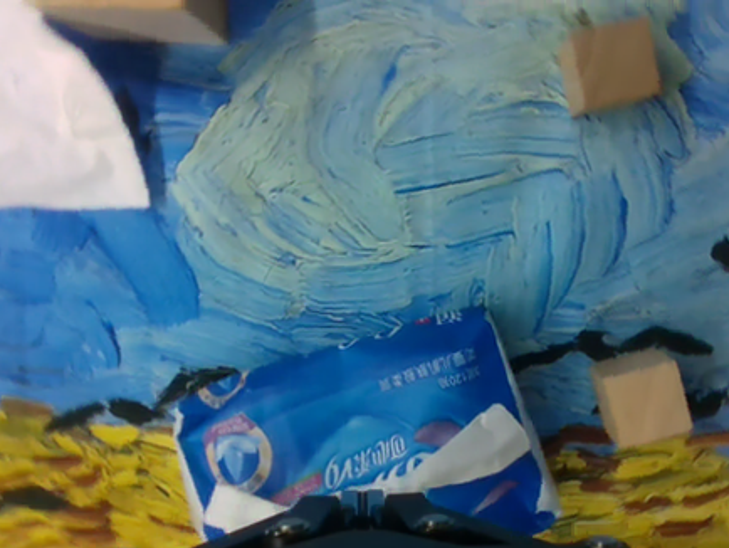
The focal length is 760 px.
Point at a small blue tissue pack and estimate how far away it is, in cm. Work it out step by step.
Location: (388, 412)
Edges: (191, 503), (525, 413)
Apparent size = √((525 − 191)² + (503 − 413)²) = 346 px
Actual size ≈ 13.9 cm
Depth = focal length × actual size ÷ apparent size = 760 × 13.9 ÷ 346 = 30.5 cm
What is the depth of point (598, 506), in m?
0.342
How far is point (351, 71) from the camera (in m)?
0.326
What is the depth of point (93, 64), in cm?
32.2
